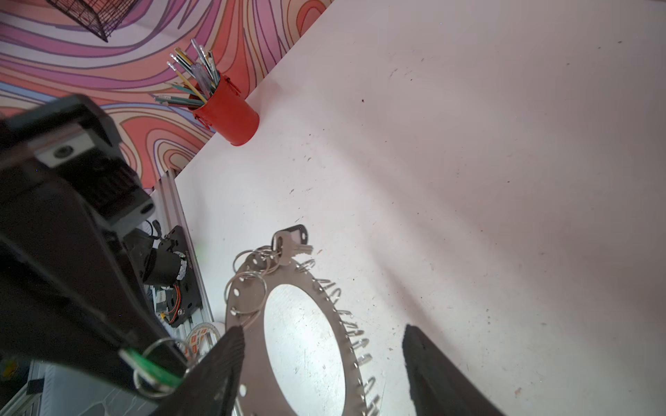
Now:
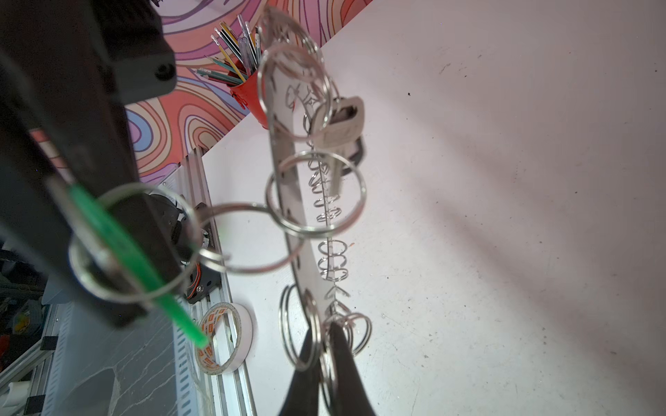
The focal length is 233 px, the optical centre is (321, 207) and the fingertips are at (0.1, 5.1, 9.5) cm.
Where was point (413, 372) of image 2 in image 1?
[380, 365]
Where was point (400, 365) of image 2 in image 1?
[369, 360]
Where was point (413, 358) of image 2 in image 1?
[380, 352]
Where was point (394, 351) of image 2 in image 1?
[363, 348]
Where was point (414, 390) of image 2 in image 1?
[382, 382]
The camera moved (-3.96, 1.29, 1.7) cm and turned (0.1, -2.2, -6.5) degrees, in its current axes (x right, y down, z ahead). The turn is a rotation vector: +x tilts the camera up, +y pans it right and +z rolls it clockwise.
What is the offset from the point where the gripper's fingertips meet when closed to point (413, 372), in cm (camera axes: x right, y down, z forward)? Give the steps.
Match in image 1: (380, 365)
Lens distortion: small
With the camera's turn undone = (380, 365) rotated by (-0.1, 2.2, 6.5) degrees = (371, 373)
Disparity in x = 371 - 413 = -42 px
Pixels from centre = 371 - 321 = 50 px
Depth = (focal length * move right - pixels from centre * move ahead) / disparity = (233 * (-3.96) - 50 * 1.7) / (-42) = (-922.68 - 85) / (-42) = -1007.68 / (-42) = 24.0 cm
Right of the camera ≈ 9.5 cm
Down from the camera ≈ 15.9 cm
Offset = (right, down, depth) - fingertips = (9.5, 15.9, 24.0) - (0.1, 5.1, 9.5) = (9.4, 10.8, 14.5) cm
Would the fingertips close on that exact spot? no
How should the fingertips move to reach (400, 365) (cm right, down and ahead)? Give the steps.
Match in image 1: (369, 360)
Lens distortion: small
With the camera's turn undone = (369, 360) rotated by (-0.1, 2.2, 6.5) degrees = (361, 367)
Disparity in x = 361 - 400 = -39 px
Pixels from centre = 361 - 321 = 40 px
Depth = (focal length * move right - pixels from centre * move ahead) / disparity = (233 * (-3.96) - 40 * 1.7) / (-39) = (-922.68 - 68) / (-39) = -990.68 / (-39) = 25.4 cm
Right of the camera ≈ 8.6 cm
Down from the camera ≈ 16.1 cm
Offset = (right, down, depth) - fingertips = (8.6, 16.1, 25.4) - (0.1, 5.1, 9.5) = (8.5, 11.0, 15.9) cm
Would the fingertips close on that exact spot? no
